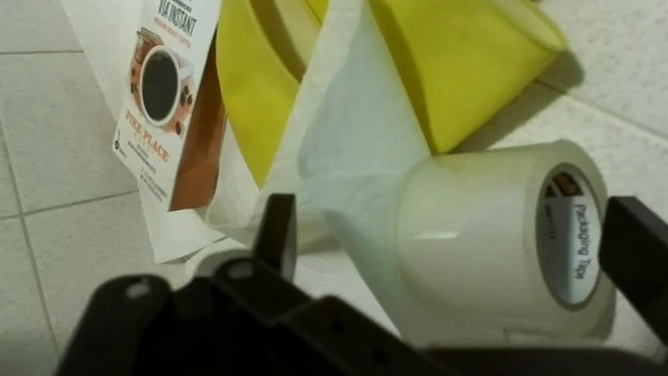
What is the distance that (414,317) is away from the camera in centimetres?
18.5

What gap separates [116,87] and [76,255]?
0.399ft

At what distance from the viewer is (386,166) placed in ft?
0.60

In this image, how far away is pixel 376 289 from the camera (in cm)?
17.8

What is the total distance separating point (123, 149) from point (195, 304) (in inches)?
11.98

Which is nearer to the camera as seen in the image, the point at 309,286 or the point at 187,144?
the point at 309,286

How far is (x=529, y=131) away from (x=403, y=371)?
141 mm

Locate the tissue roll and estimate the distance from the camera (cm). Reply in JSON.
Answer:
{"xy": [468, 231], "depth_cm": 16.2}

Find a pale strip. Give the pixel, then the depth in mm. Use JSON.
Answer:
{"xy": [350, 114], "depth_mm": 174}

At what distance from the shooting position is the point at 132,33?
0.40 metres

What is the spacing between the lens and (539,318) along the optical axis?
0.16 metres

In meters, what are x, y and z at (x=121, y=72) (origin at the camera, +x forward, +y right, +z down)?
(0.405, -0.152, -0.082)

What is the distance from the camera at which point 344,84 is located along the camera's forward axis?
0.564 ft

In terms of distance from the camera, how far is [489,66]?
7.06 inches

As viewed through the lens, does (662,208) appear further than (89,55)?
No

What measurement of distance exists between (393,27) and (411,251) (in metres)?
0.08

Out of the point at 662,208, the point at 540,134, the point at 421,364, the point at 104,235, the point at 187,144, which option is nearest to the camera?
the point at 421,364

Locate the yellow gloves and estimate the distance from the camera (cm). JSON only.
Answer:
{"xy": [468, 48], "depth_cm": 18.1}

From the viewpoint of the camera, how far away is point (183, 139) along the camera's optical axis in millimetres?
335

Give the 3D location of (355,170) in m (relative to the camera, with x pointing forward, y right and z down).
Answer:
(0.176, 0.007, -0.005)
